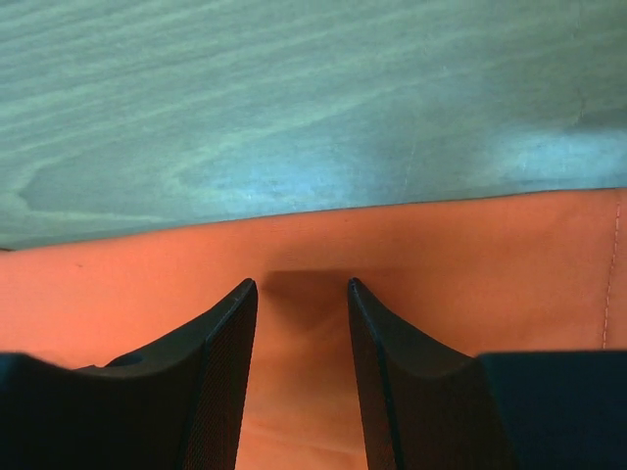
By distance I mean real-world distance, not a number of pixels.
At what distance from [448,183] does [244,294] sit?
0.080m

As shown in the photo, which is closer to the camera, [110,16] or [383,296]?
[383,296]

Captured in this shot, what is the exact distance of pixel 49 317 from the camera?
21.2 centimetres

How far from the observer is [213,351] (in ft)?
0.291

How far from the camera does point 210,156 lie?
6.53 inches

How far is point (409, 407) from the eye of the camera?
5.2 cm

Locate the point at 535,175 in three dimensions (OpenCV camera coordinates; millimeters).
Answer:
(72, -20, 126)

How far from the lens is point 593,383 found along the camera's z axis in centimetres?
3.2

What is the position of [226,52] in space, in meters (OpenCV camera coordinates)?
(-0.037, -0.075, 0.156)

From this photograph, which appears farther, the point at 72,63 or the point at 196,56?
the point at 72,63

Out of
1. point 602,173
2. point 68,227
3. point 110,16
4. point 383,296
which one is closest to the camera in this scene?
point 602,173

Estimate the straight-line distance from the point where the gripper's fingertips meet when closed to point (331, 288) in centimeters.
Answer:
1.4

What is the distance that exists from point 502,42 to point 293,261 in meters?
0.108

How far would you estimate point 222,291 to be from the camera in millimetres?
173

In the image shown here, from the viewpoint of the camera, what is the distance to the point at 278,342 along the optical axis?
16.8 centimetres

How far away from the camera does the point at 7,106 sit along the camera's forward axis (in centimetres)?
20.1

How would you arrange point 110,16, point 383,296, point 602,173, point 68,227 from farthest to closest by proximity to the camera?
point 68,227
point 110,16
point 383,296
point 602,173

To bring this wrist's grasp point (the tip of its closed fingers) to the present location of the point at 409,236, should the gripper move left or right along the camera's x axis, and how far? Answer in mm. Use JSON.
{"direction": "right", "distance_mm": 41}

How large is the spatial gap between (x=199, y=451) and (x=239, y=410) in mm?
38

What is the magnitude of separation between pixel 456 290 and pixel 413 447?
88mm

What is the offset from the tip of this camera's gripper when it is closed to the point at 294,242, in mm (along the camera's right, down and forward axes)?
(-3, -17, 9)

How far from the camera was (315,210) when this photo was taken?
15.4 centimetres

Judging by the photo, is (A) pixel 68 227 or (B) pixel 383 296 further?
(A) pixel 68 227

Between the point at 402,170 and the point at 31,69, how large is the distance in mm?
192

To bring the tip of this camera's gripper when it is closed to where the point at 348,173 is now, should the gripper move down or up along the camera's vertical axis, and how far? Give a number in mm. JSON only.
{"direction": "up", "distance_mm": 44}

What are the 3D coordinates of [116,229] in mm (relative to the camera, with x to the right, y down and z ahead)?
(-99, -4, 190)
